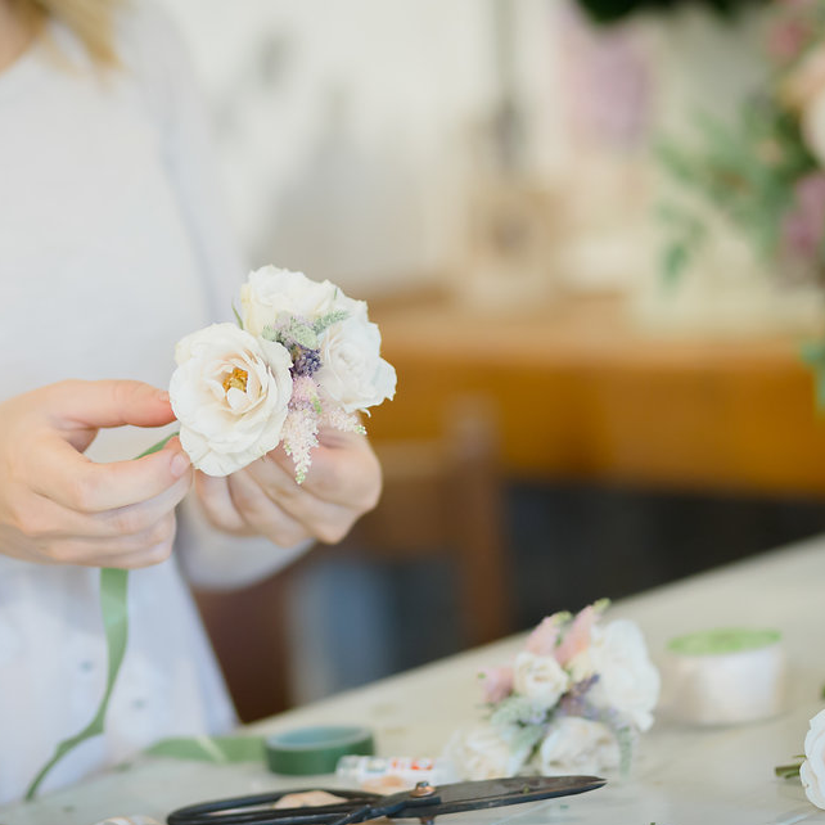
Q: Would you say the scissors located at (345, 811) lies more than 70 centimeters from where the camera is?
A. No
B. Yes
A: B.
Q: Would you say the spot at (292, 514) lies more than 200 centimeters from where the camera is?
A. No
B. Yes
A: A.
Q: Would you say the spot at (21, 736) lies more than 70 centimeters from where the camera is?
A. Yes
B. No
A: A.
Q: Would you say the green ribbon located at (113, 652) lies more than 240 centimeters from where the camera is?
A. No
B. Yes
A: A.
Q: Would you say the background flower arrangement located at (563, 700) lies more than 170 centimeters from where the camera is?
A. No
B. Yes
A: A.
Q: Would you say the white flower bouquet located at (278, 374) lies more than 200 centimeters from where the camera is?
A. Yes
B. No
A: B.
